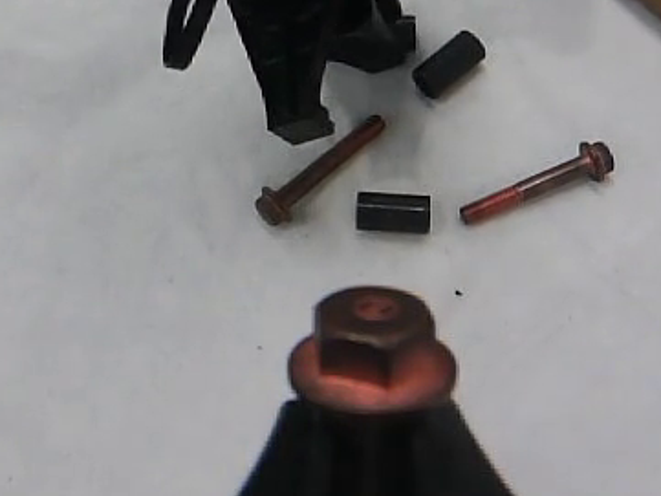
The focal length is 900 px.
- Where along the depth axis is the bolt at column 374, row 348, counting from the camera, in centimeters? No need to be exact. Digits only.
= 10
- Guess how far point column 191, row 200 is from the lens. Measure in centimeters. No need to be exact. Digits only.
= 44
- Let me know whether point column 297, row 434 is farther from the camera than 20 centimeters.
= Nope
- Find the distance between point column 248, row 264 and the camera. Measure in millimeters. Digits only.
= 425
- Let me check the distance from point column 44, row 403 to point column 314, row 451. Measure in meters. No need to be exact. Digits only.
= 0.34
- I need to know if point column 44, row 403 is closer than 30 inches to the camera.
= Yep
